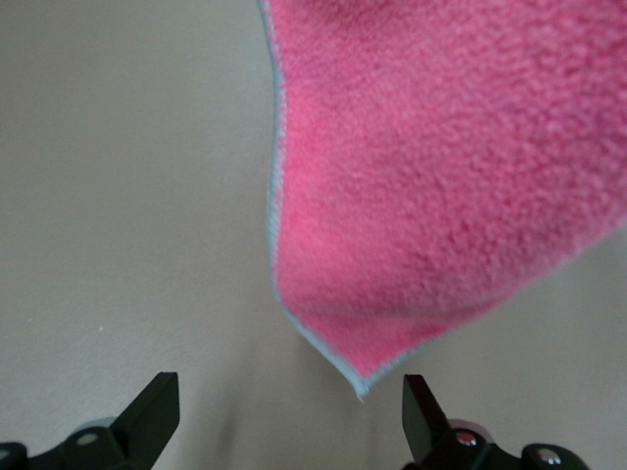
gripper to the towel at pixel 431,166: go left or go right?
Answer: right
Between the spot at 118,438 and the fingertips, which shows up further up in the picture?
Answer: the fingertips
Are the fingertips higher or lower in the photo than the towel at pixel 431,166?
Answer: lower
